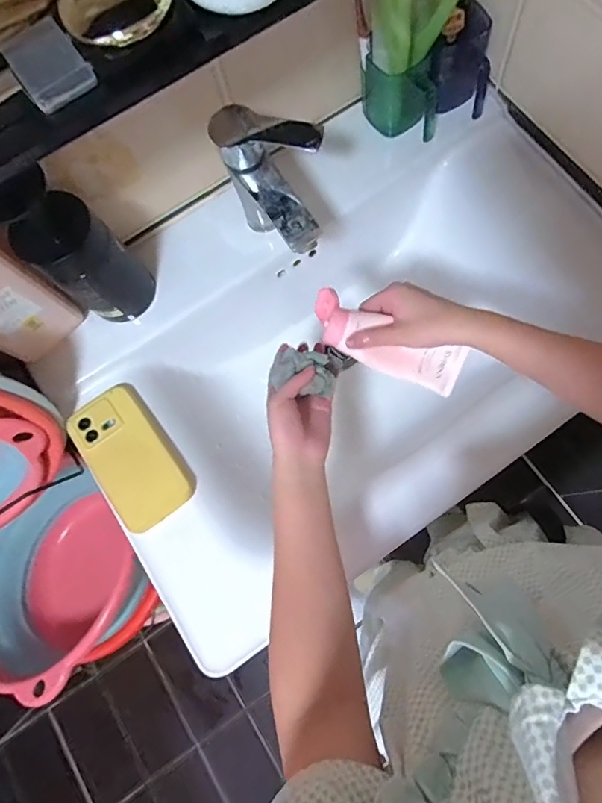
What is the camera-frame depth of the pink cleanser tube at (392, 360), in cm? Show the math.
Opposite edges: (314, 311), (460, 373)
True size across the line of sight ≈ 16.4 cm
Size in pixels = √((460 - 314)² + (373 - 311)²) = 159 px
Focal length ≈ 470 px
Depth = focal length × true size / size in pixels = 470 × 16.4 / 159 = 48.5 cm
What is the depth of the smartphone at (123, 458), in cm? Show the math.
Opposite edges: (92, 399), (169, 515)
True size across the line of sight ≈ 16.4 cm
Size in pixels = √((169 - 92)² + (515 - 399)²) = 139 px
Depth = focal length × true size / size in pixels = 470 × 16.4 / 139 = 55.5 cm
